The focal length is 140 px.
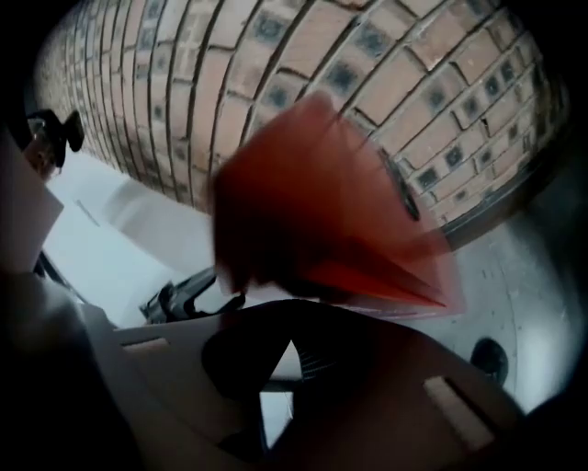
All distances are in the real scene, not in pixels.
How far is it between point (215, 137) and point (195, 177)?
0.136 metres

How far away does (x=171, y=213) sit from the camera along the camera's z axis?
0.363 m

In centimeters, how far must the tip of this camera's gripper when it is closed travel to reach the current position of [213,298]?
42.2

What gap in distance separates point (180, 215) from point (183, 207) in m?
0.032

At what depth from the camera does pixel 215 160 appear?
25.7cm

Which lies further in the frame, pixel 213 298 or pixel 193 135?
pixel 213 298

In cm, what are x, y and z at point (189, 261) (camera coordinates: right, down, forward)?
(-30.0, 8.7, 34.3)

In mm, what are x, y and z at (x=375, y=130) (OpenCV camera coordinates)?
(130, -160, 171)

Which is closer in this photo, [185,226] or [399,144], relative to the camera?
[399,144]

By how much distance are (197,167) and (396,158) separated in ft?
1.375

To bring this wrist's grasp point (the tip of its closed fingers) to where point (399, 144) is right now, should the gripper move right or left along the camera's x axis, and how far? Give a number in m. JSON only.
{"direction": "right", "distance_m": 0.185}

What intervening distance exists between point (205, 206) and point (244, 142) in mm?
262

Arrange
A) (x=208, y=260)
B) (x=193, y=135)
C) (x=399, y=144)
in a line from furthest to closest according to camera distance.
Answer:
(x=208, y=260) > (x=193, y=135) > (x=399, y=144)

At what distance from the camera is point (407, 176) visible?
0.215 metres

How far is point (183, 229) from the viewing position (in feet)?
1.200

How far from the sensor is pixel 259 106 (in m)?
0.170

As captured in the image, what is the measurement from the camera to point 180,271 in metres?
0.324

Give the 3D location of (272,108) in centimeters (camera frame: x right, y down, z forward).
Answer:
(-3.2, -19.2, 17.1)

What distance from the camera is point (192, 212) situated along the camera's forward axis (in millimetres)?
400

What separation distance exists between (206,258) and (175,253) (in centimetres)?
9.4

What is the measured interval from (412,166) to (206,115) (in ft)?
1.282

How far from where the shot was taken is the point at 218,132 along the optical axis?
0.678 ft

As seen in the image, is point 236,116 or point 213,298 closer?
point 236,116

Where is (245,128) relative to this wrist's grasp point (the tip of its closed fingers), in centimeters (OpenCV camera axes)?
(-7.5, -23.2, 9.4)

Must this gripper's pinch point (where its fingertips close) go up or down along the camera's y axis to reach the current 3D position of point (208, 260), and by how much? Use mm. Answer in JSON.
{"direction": "down", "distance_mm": 33}

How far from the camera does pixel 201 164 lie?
0.266 m

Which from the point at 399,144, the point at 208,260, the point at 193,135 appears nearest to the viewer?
the point at 399,144
